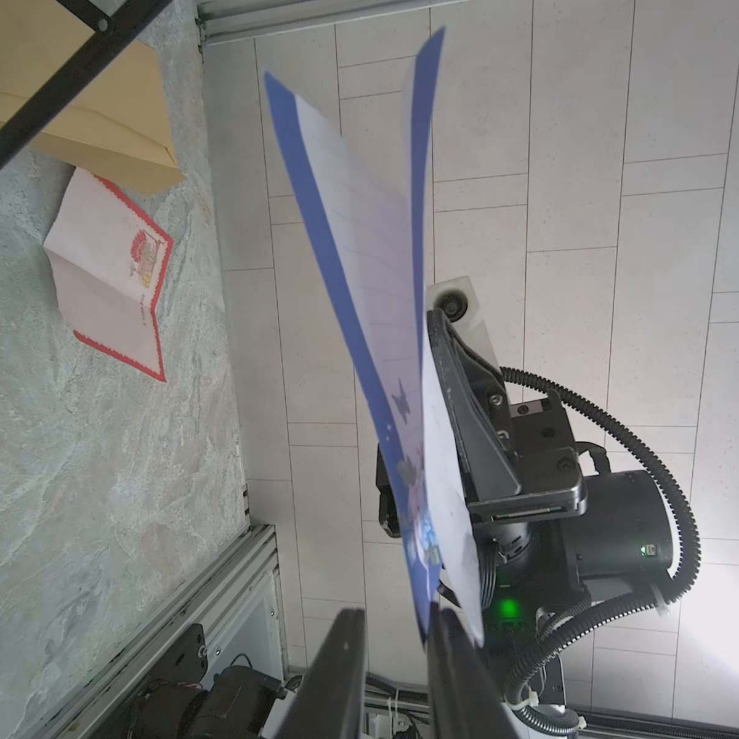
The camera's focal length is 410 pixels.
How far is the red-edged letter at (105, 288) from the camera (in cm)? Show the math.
Physical span: about 15.3 cm
Endpoints: (102, 351), (111, 183)
Span in pixels = sqrt((111 - 102)^2 + (351 - 183)^2) = 168 px
Distance from the camera = focal length * physical span / span in pixels = 410 * 15.3 / 168 = 37.3 cm
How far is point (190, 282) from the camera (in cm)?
51.3
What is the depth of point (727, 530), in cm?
59.2
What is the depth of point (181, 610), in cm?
49.4
